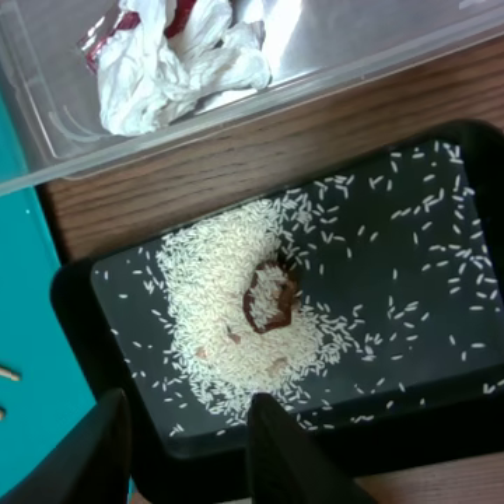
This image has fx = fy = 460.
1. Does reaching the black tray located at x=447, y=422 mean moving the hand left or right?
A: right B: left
A
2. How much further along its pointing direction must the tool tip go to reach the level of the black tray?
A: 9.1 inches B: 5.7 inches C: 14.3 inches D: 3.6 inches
B
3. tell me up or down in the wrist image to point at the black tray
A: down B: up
A
